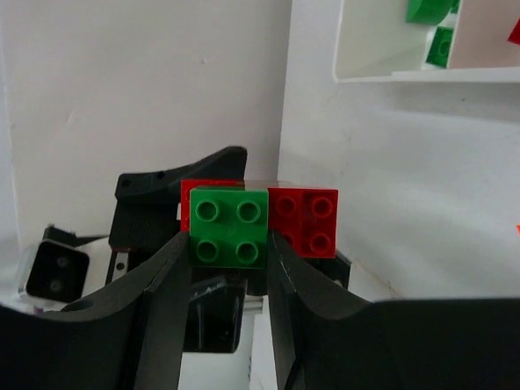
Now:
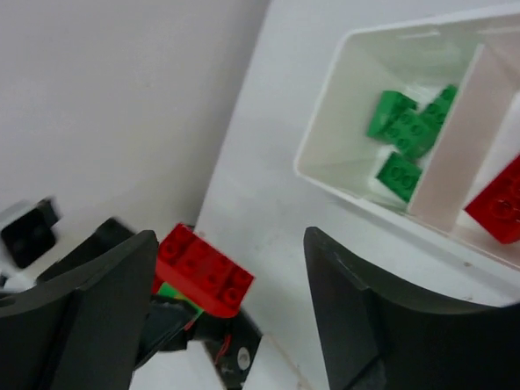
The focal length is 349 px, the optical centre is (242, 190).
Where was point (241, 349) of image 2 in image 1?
[335, 281]
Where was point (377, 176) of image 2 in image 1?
[427, 60]
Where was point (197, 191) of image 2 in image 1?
[273, 149]
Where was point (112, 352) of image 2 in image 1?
on the gripper
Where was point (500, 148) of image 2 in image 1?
out of view
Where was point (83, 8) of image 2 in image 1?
[131, 7]
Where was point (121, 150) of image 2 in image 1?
[194, 127]
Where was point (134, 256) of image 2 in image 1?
on the gripper
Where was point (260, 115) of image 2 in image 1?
[311, 53]
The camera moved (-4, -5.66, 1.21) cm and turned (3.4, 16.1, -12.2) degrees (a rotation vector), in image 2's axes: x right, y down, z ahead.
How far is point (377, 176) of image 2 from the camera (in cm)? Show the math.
In image 1: (427, 60)
Lens distortion: small
With the camera's turn undone = (427, 60) rotated by (-3.4, -16.1, 12.2) degrees = (331, 122)
Disparity in y = 122 - 176 = -54 px
Pixels from centre = 122 - 190 = -68 px
Depth = (focal length * move down - pixels from centre * move ahead) / disparity = (349 * (-5.66) - (-68) * 1.21) / (-54) = (-1975.34 - (-82.28)) / (-54) = -1893.06 / (-54) = 35.1 cm
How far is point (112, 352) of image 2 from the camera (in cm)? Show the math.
In image 1: it moves with the camera, so can't triangulate
Depth by eye ≈ 9.9 cm
